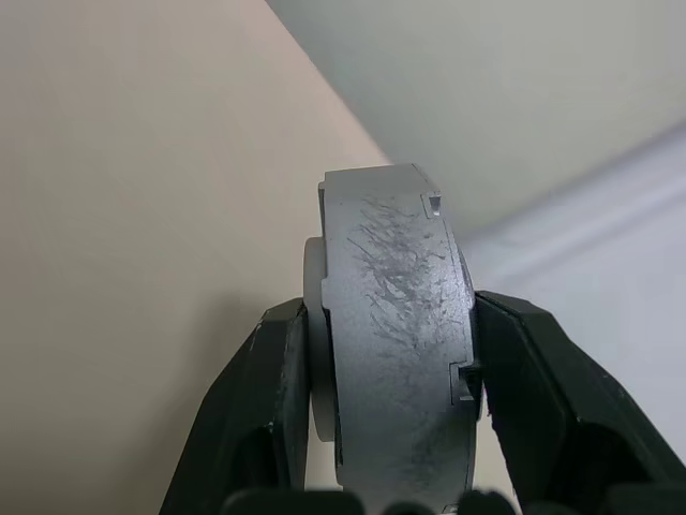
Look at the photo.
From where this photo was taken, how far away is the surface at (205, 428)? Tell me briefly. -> Depth: 0.064 metres.
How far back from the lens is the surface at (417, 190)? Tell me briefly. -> The surface at (417, 190) sits about 0.104 metres away.
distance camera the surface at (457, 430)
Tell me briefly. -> Maybe 0.084 metres.
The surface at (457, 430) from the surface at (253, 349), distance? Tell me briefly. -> They're about 0.044 metres apart.
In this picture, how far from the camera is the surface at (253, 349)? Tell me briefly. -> Maybe 0.075 metres.
